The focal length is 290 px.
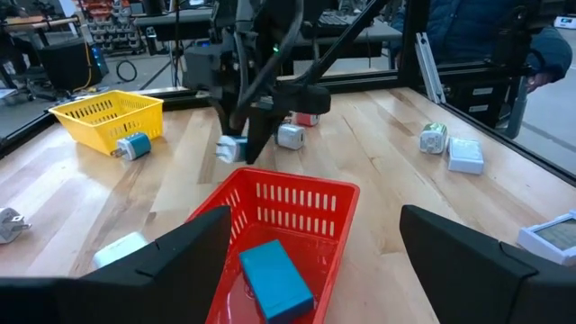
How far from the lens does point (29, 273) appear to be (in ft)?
0.822

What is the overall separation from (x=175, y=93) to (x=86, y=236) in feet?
1.334

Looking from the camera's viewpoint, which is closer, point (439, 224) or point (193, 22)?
point (439, 224)

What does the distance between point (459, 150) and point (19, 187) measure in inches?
21.85

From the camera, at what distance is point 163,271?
61 mm

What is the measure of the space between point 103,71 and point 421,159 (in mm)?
4743

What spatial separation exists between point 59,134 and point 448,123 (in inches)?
26.05

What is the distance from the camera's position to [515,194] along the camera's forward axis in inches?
11.83

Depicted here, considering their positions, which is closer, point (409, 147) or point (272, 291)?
point (272, 291)

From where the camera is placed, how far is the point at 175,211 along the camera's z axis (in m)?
0.311

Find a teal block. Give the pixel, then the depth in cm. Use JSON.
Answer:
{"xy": [274, 279], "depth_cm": 20.8}

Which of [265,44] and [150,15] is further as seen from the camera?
[150,15]

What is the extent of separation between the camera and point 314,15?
0.261 m

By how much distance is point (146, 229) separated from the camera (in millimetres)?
290

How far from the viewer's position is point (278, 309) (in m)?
0.189

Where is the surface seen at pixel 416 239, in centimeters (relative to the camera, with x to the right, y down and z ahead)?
(4.1, 2.5, 9.5)

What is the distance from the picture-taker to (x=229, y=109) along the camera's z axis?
1.141 feet

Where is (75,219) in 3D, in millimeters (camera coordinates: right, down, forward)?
(-232, 59, 311)
